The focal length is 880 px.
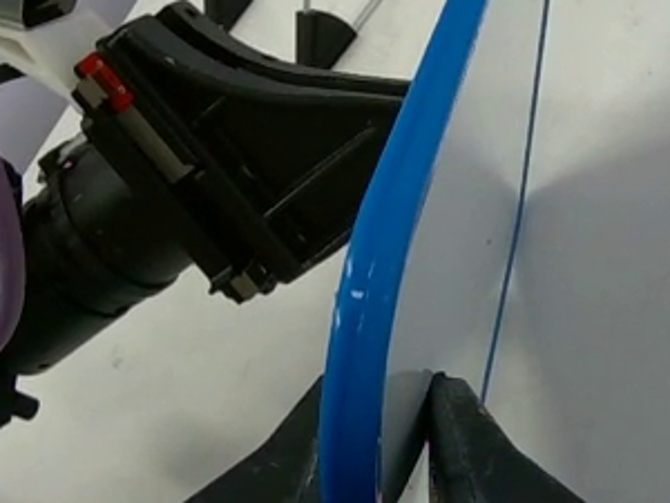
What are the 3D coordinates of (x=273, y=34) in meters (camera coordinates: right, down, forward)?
(-0.044, -0.159, 0.656)

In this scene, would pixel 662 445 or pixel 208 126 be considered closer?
pixel 208 126

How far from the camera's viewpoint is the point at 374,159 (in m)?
0.296

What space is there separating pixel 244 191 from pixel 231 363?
0.218m

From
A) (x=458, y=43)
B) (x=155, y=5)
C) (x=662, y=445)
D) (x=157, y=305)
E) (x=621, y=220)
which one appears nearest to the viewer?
(x=458, y=43)

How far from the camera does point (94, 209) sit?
306 millimetres

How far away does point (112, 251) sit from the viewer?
12.26 inches

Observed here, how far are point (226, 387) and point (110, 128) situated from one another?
0.233 metres

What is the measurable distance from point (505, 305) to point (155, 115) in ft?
0.608

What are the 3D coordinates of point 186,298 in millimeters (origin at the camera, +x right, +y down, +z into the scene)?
(-91, 29, 554)

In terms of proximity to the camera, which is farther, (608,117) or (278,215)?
(608,117)

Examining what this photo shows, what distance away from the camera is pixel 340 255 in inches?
19.04

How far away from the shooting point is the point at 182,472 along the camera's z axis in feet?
1.559

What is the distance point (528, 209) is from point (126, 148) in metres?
0.207

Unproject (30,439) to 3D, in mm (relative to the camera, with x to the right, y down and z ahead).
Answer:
(-198, 123, 582)

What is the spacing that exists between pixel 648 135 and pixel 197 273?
0.291 meters

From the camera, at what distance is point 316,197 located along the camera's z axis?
30.0 cm

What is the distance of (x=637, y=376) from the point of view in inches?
13.32

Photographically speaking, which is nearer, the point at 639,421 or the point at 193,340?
the point at 639,421

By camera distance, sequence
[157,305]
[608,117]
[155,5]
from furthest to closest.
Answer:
[155,5] > [157,305] > [608,117]

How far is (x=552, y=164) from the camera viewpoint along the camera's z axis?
0.421 meters

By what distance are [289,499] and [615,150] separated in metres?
0.347

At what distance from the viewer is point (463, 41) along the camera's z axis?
0.116m
